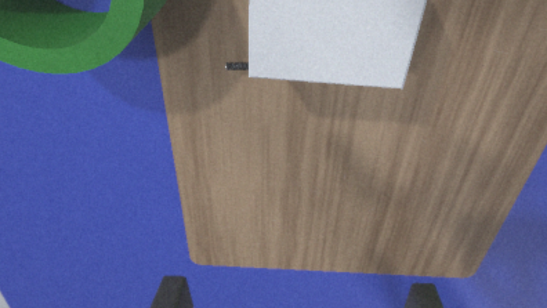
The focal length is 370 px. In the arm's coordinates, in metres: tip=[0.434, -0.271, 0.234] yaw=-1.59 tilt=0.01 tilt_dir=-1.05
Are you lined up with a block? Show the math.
Block: pixel (334, 11)
Where the gripper would land: (301, 73)
Offset right in the picture ≈ 0.014 m
Offset up in the picture ≈ 0.057 m
Picture right, in the arm's axes = (cos(yaw), sin(yaw)) = (cos(-1.59), sin(-1.59)) = (-0.019, -1.000)
Picture up, in the arm's axes = (-sin(yaw), cos(yaw)) = (1.000, -0.019)
Move = offset right × picture right + offset up × picture up = 0.014 × (-0.019, -1.000) + 0.057 × (1.000, -0.019) = (0.057, -0.015) m
Target = tip + move = (0.434, -0.271) + (0.057, -0.015) = (0.491, -0.286) m
Length of the move = √(0.057² + (-0.015)²) = 0.059 m
Lined up (within 0.02 m)? 0.059 ≥ 0.02, so no
